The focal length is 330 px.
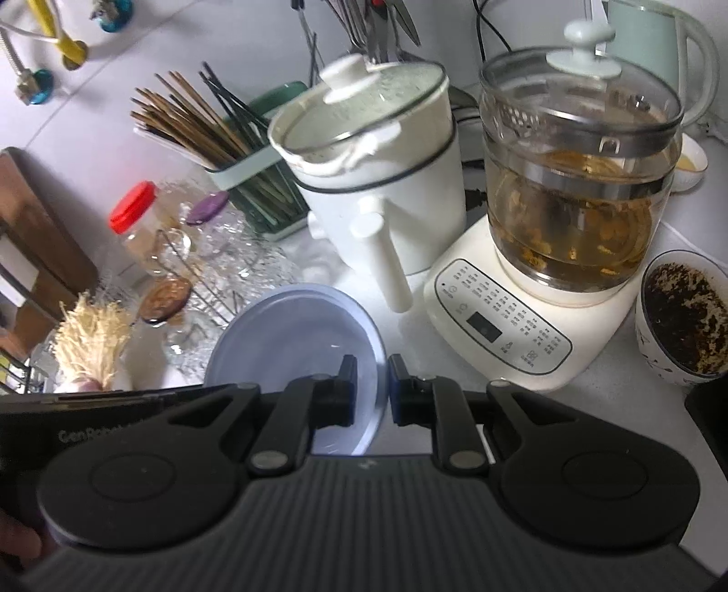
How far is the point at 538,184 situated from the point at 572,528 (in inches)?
7.83

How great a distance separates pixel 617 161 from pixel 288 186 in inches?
14.83

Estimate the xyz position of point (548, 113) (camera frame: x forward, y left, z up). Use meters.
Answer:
(0.149, -0.098, 0.091)

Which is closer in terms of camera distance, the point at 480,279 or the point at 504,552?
the point at 504,552

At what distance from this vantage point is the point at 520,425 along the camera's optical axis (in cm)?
6.5

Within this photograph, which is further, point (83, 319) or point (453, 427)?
point (83, 319)

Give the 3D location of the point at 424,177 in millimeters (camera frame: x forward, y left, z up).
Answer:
(272, -48, 85)

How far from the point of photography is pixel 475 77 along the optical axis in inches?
19.99

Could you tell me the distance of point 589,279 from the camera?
21.8 cm

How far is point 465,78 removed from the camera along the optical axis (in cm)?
50.7

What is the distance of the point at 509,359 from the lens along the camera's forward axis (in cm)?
24.4

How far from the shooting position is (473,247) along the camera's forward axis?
1.053ft

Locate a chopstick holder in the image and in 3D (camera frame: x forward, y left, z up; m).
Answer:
(246, 178), at (0.389, 0.152, 0.126)

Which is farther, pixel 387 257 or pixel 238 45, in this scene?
pixel 238 45

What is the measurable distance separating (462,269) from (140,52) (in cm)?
50.2

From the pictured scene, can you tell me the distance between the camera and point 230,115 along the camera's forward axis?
1.233ft

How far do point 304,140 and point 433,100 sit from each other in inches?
4.38

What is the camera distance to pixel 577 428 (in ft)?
0.19
